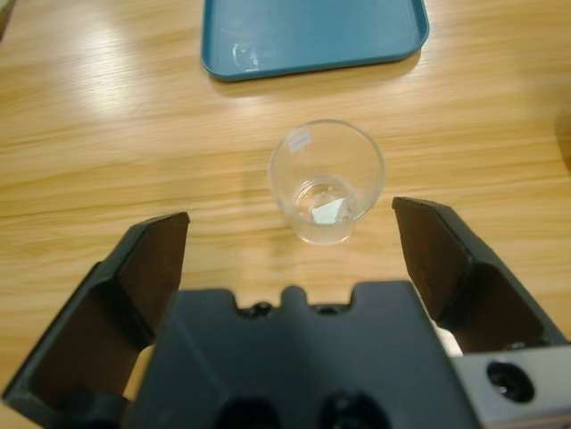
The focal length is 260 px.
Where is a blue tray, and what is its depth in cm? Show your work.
Location: (254, 39)
Edge pixels: (202, 40), (425, 40)
Size in the image = 425 - 202 = 223 px
Physical size ≈ 23.7 cm
Distance from the camera = focal length · physical size / size in the image = 260 · 23.7 / 223 = 27.6 cm
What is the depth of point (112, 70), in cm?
31.3
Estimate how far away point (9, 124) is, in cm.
31.7
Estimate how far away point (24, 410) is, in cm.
4.9
